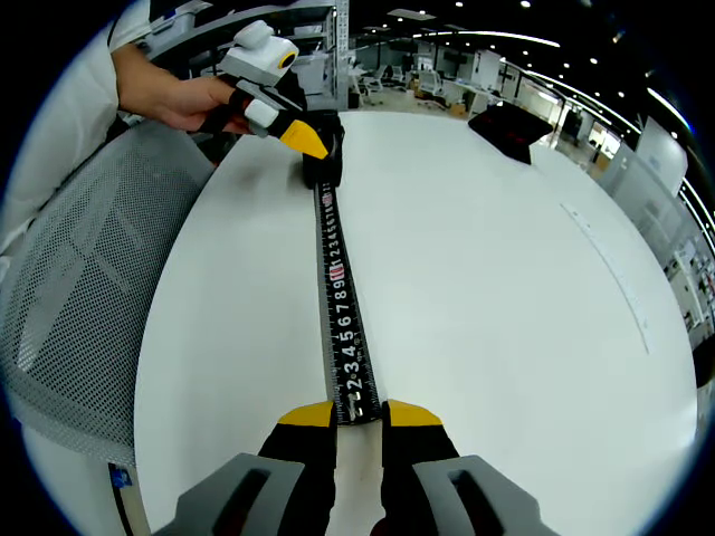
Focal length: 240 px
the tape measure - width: 25 millimetres
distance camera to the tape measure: 113 millimetres
